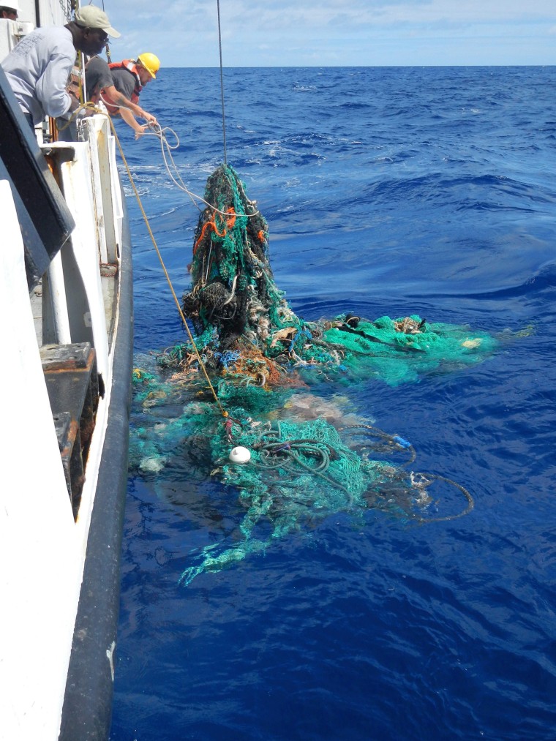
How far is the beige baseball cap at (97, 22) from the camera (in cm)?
478.9
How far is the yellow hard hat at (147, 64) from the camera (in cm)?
775.4
